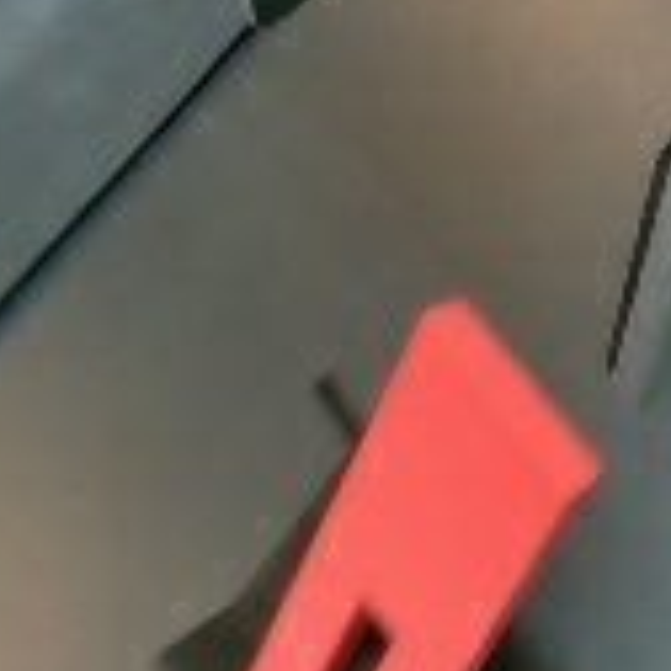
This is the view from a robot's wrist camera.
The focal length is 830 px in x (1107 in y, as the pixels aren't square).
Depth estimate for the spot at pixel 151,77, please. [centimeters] approximately 42.9 cm
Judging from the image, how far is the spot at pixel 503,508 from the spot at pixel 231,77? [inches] approximately 10.2 in
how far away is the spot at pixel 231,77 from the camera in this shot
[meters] approximately 0.440 m
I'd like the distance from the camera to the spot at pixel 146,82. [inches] approximately 16.9 in
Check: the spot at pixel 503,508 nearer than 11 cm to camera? no
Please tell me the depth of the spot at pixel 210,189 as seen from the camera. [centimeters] approximately 42.6 cm
